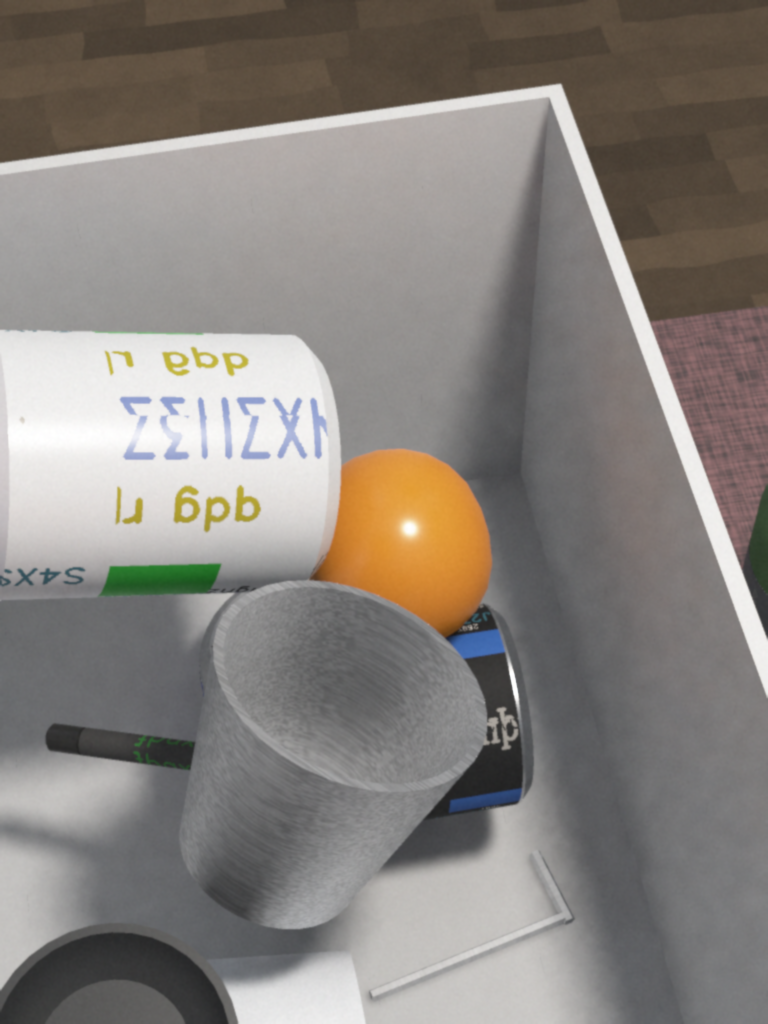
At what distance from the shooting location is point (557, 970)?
679mm

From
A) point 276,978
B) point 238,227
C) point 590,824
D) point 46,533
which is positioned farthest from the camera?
point 590,824

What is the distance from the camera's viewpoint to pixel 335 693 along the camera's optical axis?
586 mm

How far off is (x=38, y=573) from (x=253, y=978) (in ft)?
0.51

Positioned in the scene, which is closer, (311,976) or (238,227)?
(311,976)

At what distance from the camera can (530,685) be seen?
75.1cm

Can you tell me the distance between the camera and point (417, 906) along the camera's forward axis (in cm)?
69.5

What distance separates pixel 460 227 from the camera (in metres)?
0.68

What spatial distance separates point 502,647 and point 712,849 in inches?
4.11

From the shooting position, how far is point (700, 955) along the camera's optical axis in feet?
2.05

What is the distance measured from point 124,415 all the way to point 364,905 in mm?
239

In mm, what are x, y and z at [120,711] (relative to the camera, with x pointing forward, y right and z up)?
(746, -107, -81)

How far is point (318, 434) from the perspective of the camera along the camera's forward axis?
1.877 ft

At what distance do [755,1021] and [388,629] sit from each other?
166 mm

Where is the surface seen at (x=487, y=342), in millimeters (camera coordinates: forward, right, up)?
(739, 42, 68)

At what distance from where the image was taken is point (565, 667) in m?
0.76

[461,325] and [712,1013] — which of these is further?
[461,325]

